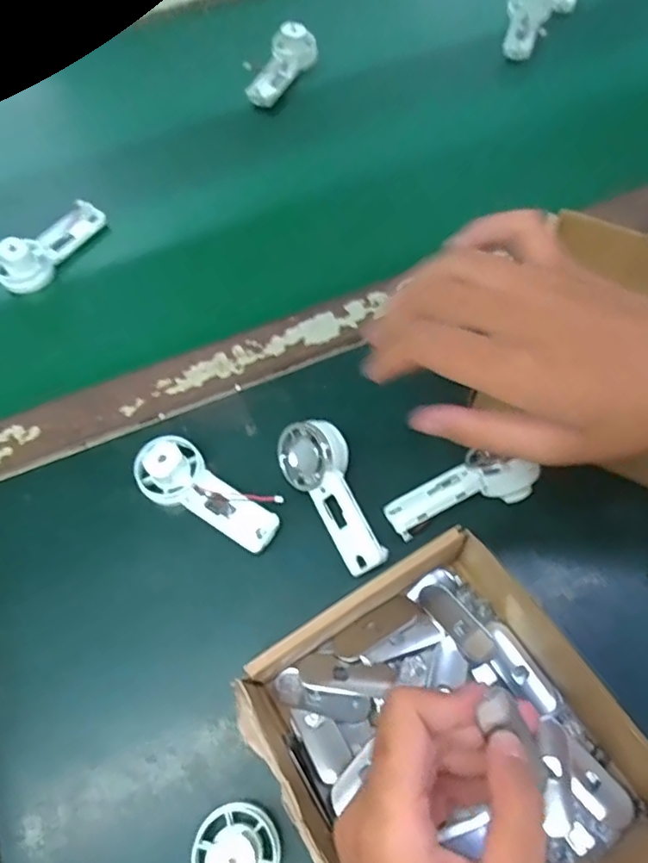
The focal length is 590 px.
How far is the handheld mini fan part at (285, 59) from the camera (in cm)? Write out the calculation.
Opposite edges: (304, 25), (261, 108)
Real size: about 8.4 cm
Size in the image = sqrt((304 - 261)^2 + (108 - 25)^2) = 93 px
Depth = focal length * real size / size in the image = 590 * 8.4 / 93 = 53.3 cm
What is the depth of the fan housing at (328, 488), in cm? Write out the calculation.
Opposite edges: (294, 422), (369, 572)
Real size: about 9.7 cm
Size in the image = sqrt((369 - 294)^2 + (572 - 422)^2) = 168 px
Depth = focal length * real size / size in the image = 590 * 9.7 / 168 = 34.1 cm
